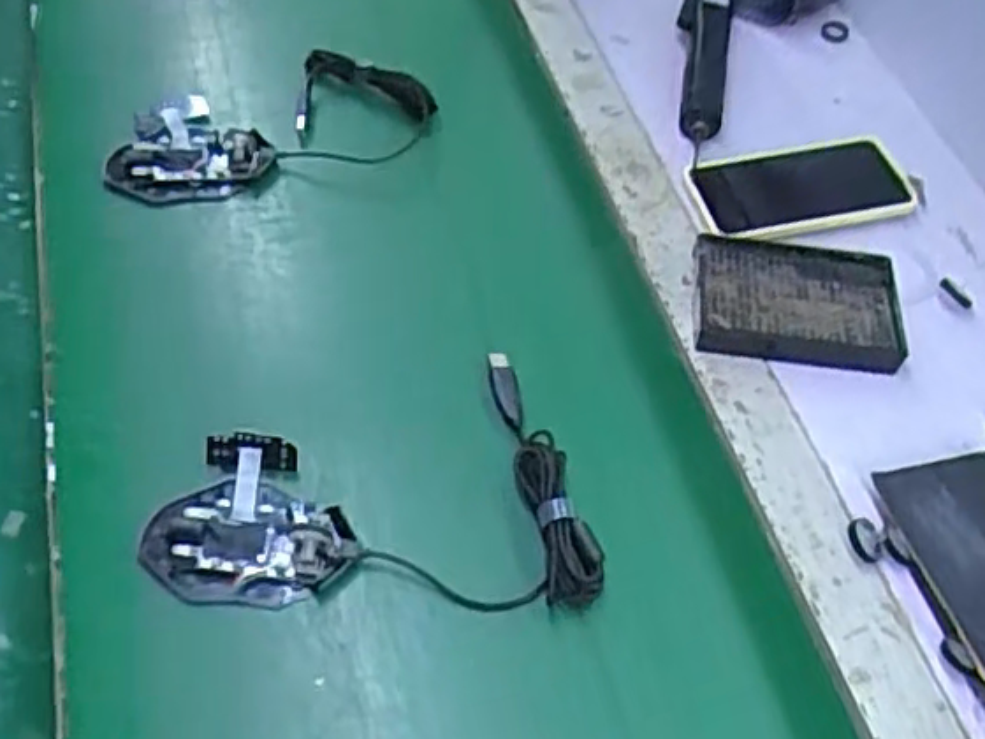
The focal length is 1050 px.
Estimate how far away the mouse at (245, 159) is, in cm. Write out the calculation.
Edge pixels: (103, 170), (432, 93)
Physical size parallel to the image plane ≈ 25.4 cm
Size in pixels = √((432 - 103)² + (170 - 93)²) = 338 px
Depth = focal length · physical size / size in pixels = 1050 · 25.4 / 338 = 78.9 cm
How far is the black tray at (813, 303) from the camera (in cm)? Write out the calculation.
Edge pixels: (694, 294), (903, 318)
Physical size parallel to the image plane ≈ 14.4 cm
Size in pixels = √((903 - 694)² + (318 - 294)²) = 210 px
Depth = focal length · physical size / size in pixels = 1050 · 14.4 / 210 = 72.0 cm
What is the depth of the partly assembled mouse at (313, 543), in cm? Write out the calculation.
Edge pixels: (138, 548), (602, 548)
Physical size parallel to the image plane ≈ 27.0 cm
Size in pixels = 602 - 138 = 464 px
Depth = focal length · physical size / size in pixels = 1050 · 27.0 / 464 = 61.1 cm
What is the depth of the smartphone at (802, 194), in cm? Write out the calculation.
Edge pixels: (697, 209), (904, 172)
Physical size parallel to the image plane ≈ 15.7 cm
Size in pixels = √((904 - 697)² + (209 - 172)²) = 210 px
Depth = focal length · physical size / size in pixels = 1050 · 15.7 / 210 = 78.5 cm
